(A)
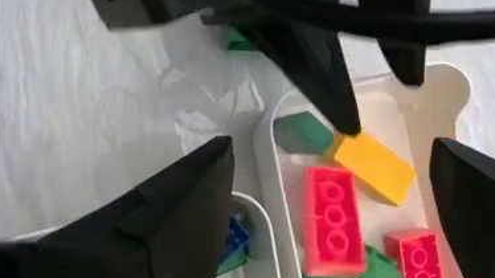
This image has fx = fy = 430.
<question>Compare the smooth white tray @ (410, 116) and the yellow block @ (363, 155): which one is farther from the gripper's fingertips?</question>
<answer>smooth white tray</answer>
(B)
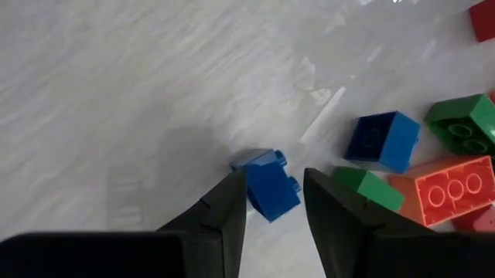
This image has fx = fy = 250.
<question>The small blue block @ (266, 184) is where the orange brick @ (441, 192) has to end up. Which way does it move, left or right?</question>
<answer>left</answer>
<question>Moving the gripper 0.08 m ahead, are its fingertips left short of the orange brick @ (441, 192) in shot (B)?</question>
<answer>No.</answer>
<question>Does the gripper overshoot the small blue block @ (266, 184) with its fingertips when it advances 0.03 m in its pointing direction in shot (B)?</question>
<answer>Yes.</answer>
